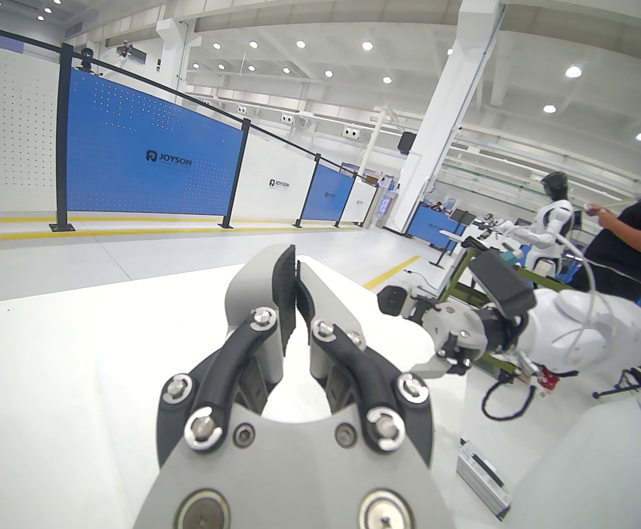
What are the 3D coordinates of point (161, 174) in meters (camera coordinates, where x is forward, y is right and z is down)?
(1.989, -1.202, -0.788)

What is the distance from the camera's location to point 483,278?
24.6cm

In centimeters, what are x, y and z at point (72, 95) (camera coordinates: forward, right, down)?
(133.0, -143.0, -106.3)

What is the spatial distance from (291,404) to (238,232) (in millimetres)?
2494

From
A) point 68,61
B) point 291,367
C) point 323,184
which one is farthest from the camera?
point 323,184

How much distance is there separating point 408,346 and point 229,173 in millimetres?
2504

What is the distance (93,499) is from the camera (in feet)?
0.56

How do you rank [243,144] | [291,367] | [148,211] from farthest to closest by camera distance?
[243,144] → [148,211] → [291,367]

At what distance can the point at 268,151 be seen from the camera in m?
2.79

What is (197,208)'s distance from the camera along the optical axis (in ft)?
7.92

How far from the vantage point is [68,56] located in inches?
48.18

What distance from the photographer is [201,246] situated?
205.2 centimetres

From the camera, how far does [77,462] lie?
0.19m

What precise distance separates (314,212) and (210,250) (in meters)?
2.48

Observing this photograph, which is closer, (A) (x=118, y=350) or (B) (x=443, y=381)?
(A) (x=118, y=350)

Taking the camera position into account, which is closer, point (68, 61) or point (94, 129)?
point (68, 61)

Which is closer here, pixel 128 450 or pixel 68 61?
pixel 128 450

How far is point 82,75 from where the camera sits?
131.7 cm

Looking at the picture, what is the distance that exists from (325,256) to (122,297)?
8.574ft

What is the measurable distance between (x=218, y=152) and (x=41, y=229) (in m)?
1.51

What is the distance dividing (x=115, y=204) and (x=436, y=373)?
2337 millimetres

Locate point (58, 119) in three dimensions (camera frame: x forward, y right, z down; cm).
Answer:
(133.0, -151.5, -91.6)

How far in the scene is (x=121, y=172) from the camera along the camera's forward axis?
5.771 feet
